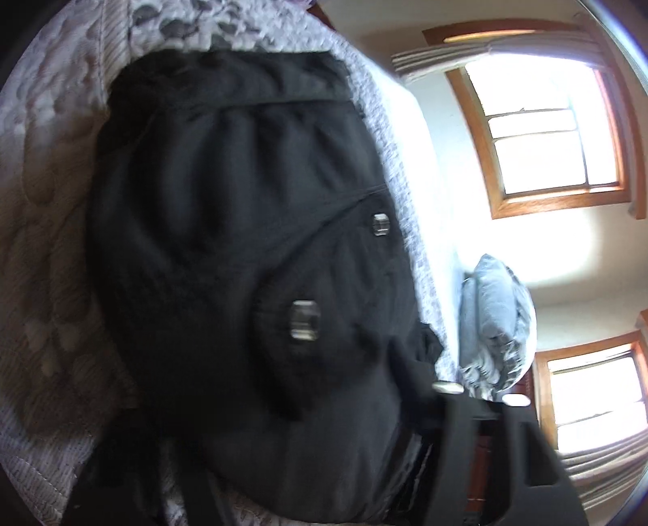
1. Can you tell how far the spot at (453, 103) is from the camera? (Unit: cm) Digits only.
121.8
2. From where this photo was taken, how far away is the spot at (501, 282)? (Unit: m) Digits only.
1.162
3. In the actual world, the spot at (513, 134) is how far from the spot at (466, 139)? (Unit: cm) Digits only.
45.2
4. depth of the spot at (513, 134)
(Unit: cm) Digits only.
121.0
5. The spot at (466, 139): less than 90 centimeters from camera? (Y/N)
N
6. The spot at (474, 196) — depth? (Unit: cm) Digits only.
155.8
